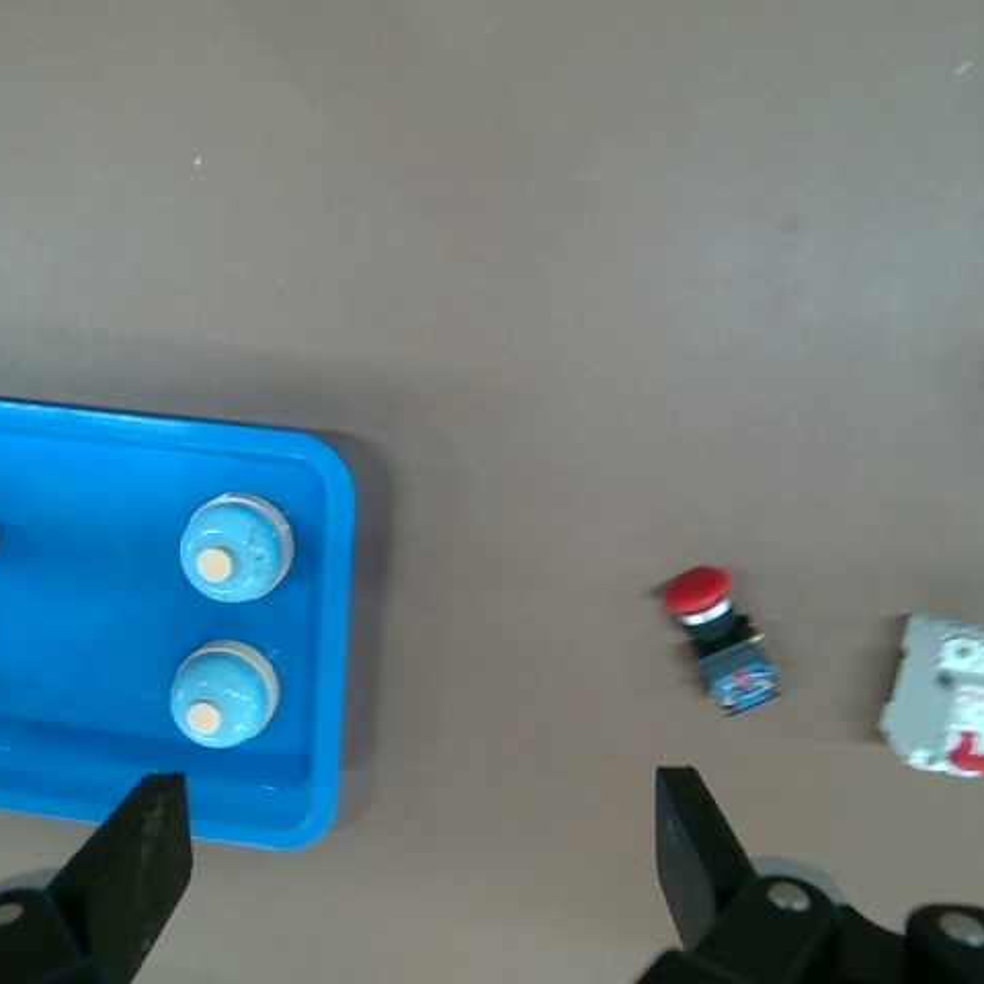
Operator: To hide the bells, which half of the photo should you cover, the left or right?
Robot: Left
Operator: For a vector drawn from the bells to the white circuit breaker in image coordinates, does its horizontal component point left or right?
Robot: Right
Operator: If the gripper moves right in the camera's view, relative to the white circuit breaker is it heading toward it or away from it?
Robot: Toward it
